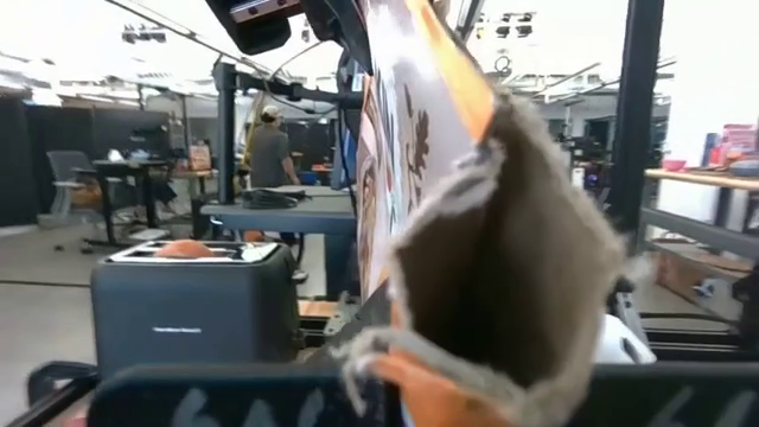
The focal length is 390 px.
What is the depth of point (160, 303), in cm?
46.1
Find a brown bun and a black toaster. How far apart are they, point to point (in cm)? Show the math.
Brown bun: at (184, 249), depth: about 49.9 cm
Black toaster: at (190, 308), depth: about 46.3 cm
Offset across the image: about 7.4 cm
Depth offset = 49.9 - 46.3 = 3.6 cm
Straight-line distance = sqrt(offset across the image^2 + depth offset^2) = sqrt(7.4^2 + 3.6^2) = 8.2 cm
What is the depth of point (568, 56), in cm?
390.7
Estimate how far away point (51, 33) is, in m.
4.22
